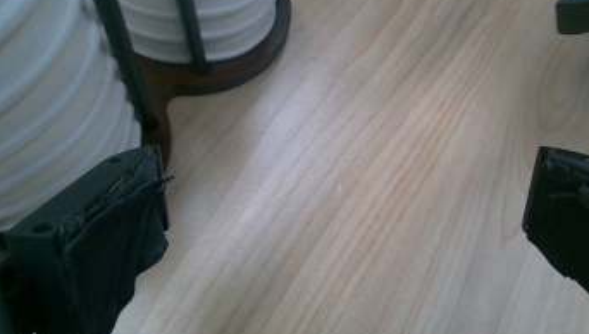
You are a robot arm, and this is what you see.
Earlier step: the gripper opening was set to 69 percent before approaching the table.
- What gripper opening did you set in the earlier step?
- 69 percent
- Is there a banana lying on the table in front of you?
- No, there is no banana on the table.
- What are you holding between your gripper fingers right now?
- Nothing; the gripper is open and empty.
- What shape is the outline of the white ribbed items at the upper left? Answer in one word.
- Round
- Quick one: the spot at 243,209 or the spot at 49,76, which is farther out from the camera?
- The spot at 243,209
